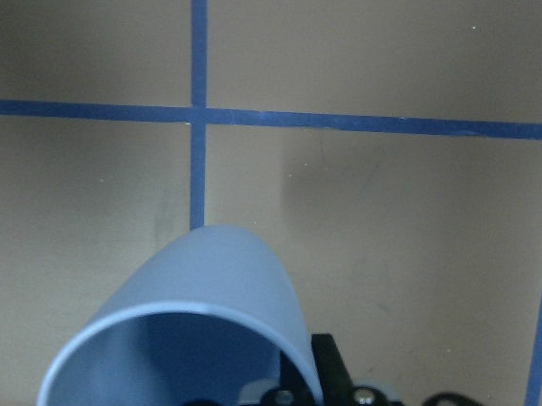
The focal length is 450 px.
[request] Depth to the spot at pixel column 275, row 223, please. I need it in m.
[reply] 0.297 meters
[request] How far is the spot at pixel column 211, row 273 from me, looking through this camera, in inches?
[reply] 5.7 inches
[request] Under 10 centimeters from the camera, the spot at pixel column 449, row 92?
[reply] no
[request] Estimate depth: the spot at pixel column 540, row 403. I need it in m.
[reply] 0.308 meters
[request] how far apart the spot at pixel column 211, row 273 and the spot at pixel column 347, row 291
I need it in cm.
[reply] 17.7 centimeters
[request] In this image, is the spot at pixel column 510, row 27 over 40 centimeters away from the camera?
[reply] no
